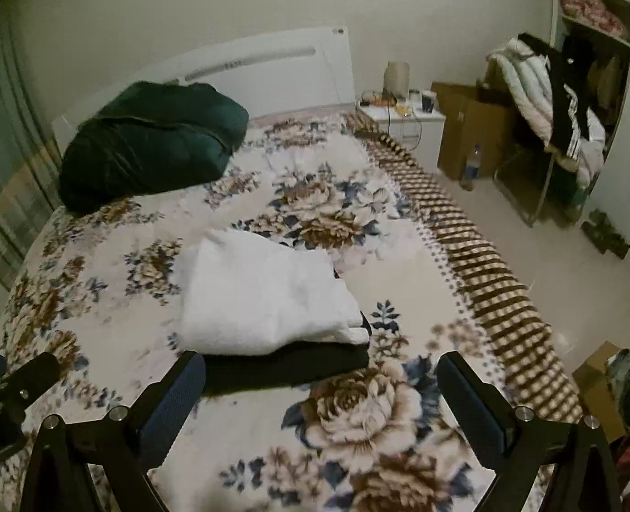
How far does the white garment @ (263, 296) lie from the point of view of this shot in metres?
Answer:
0.376
Does the camera see the black garment @ (286, 365) at a greater distance than the nightstand @ (413, 121)?
Answer:
Nope
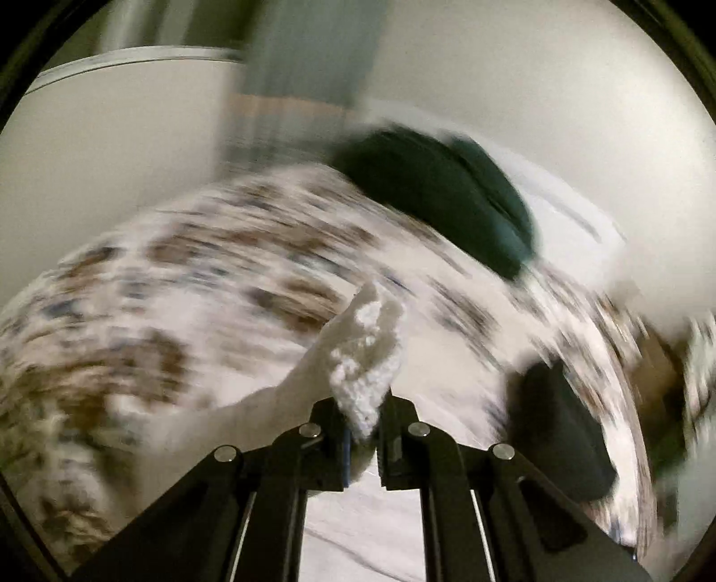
How far does the spot at (508, 439) lie from the point of view of this shot in metres?
Answer:
0.385
Does the camera see the spot at (474, 116) at a greater distance than the spot at (239, 114)?
Answer:
Yep
